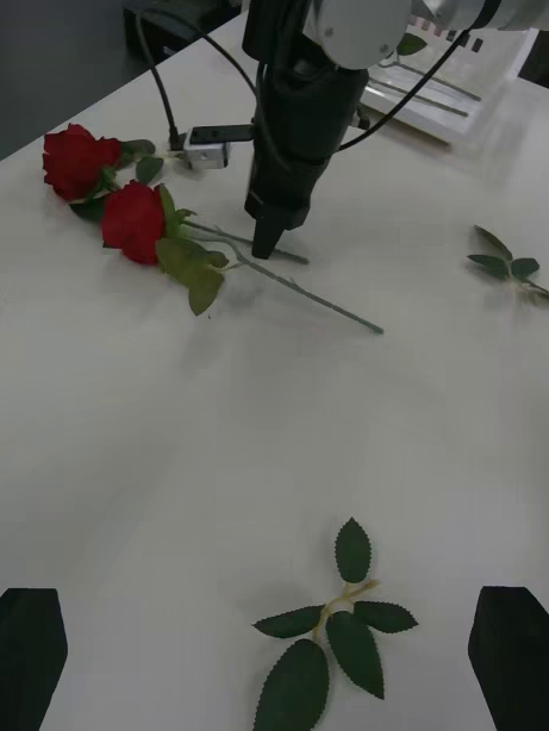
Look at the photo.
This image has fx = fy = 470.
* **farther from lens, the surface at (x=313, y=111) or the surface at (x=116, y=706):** The surface at (x=313, y=111)
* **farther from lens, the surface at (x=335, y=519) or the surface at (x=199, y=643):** The surface at (x=335, y=519)
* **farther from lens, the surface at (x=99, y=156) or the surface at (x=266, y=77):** The surface at (x=99, y=156)
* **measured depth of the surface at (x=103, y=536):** 34cm
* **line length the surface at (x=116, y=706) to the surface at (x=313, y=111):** 45cm
